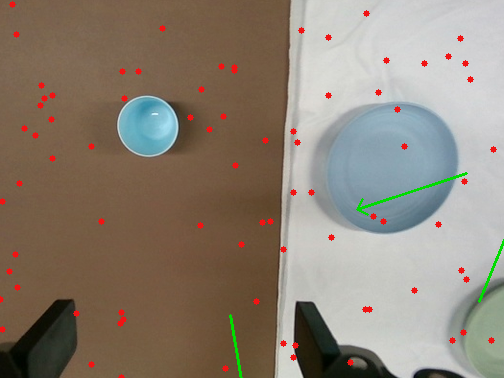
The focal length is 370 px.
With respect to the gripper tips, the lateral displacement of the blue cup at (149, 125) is 77 mm to the left.
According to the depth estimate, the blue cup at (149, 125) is 543 mm from the camera.
